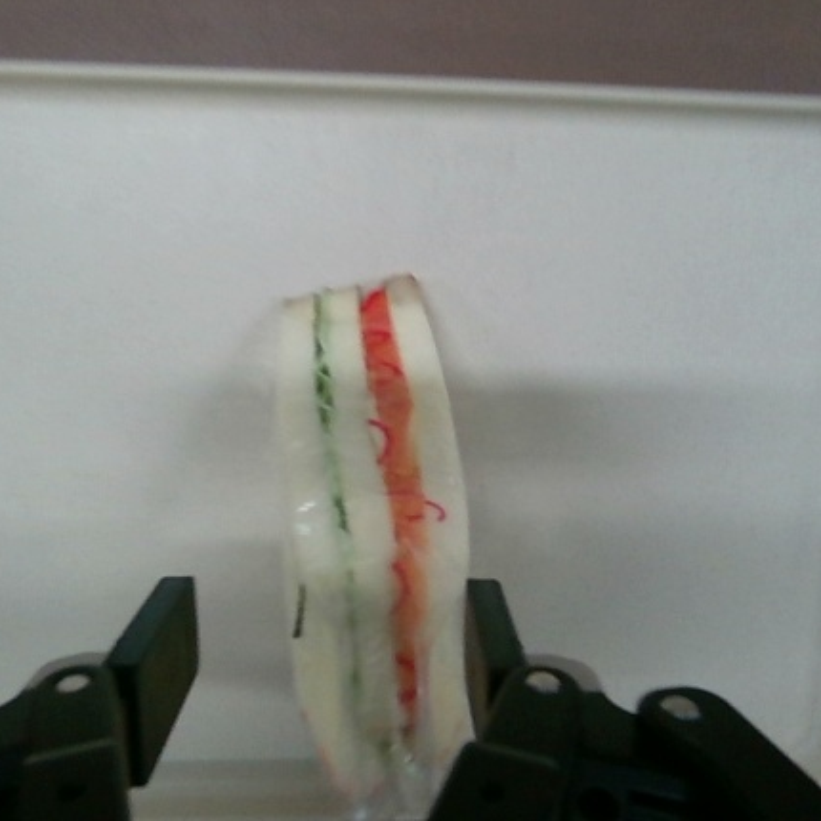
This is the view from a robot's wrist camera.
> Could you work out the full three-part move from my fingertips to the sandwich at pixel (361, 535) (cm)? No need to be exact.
right: 1 centimeter / up: 0 centimeters / forward: 4 centimeters
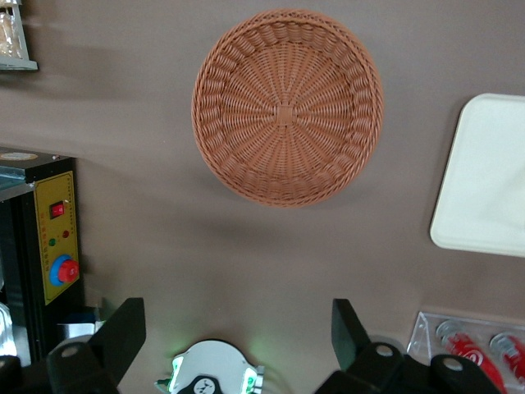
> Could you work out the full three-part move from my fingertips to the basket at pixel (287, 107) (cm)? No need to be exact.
right: 5 centimeters / up: 14 centimeters / forward: 39 centimeters
